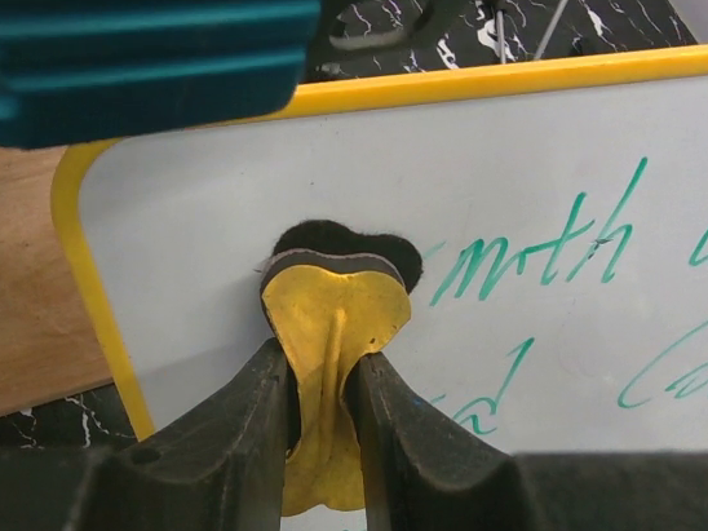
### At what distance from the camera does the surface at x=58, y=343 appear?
~28.0 centimeters

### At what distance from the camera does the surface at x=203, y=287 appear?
~13.4 centimeters

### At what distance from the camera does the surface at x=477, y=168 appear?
~13.3 centimeters

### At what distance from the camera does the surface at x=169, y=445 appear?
~7.8 centimeters

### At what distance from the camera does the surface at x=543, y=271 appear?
~15.4 centimeters

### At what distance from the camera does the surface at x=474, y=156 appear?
~13.1 centimeters

